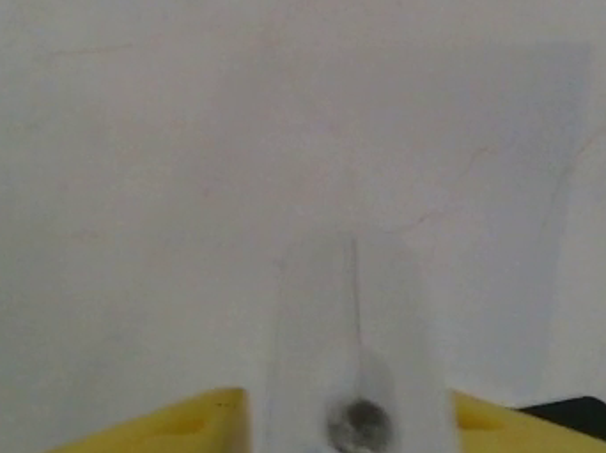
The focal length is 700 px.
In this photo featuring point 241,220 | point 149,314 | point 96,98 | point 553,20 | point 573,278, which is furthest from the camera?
point 573,278

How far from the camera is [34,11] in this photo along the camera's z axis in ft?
0.547

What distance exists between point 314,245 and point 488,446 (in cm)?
18.5

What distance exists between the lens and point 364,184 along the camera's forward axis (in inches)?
11.02

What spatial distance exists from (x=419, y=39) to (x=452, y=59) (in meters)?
0.031

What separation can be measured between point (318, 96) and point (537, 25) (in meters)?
0.198

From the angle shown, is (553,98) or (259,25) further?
(553,98)

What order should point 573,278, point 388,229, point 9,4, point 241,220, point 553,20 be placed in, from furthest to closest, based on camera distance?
point 573,278 → point 553,20 → point 388,229 → point 241,220 → point 9,4

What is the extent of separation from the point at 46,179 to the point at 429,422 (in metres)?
0.133

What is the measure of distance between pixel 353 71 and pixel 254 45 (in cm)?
5.4

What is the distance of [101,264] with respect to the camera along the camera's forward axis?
19.3 centimetres

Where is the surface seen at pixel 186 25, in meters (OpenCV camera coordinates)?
(-0.034, -0.059, 0.202)

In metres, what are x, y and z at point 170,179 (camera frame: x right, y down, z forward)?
(-0.039, -0.014, 0.207)

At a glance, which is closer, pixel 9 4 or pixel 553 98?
pixel 9 4

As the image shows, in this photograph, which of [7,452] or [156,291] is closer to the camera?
[7,452]

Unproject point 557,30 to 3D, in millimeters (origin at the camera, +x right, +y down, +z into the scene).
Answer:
(153, -117, 406)

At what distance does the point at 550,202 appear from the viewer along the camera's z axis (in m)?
0.430

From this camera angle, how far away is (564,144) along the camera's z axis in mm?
437

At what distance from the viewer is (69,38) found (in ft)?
0.574

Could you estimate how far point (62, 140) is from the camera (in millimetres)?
178

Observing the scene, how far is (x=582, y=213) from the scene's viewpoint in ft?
1.556

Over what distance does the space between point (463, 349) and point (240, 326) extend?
0.544ft

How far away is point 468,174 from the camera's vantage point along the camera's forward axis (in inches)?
13.59
